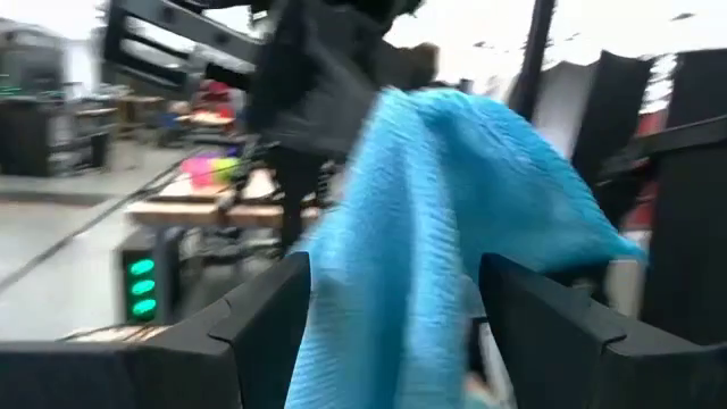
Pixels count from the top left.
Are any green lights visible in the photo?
Yes, green lights are visible on the left side of the photo.

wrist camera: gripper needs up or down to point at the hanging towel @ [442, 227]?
up

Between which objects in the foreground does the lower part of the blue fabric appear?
The lower part of the blue fabric appears between the two dark gripper jaws.

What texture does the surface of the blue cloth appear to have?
A fuzzy, ribbed texture

